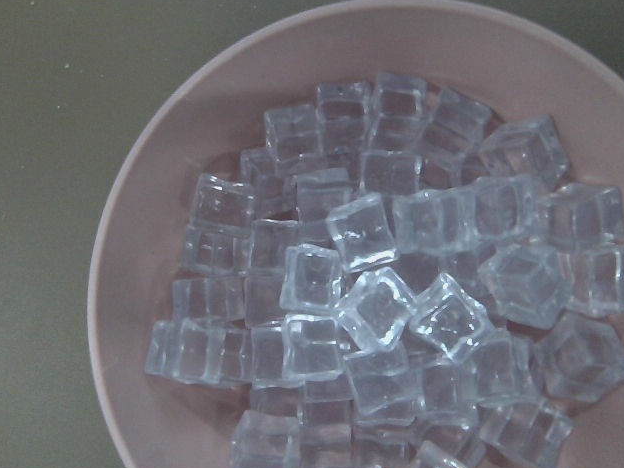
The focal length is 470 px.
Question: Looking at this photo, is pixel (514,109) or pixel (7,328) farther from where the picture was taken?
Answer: pixel (7,328)

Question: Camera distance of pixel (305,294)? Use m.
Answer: 0.184 meters

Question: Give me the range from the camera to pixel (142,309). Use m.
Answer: 0.177 meters

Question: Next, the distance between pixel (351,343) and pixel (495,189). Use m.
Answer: 0.078 meters

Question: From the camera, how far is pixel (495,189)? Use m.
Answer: 0.167 meters

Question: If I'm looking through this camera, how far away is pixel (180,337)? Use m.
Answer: 0.182 meters

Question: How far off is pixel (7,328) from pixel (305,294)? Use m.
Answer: 0.211 meters

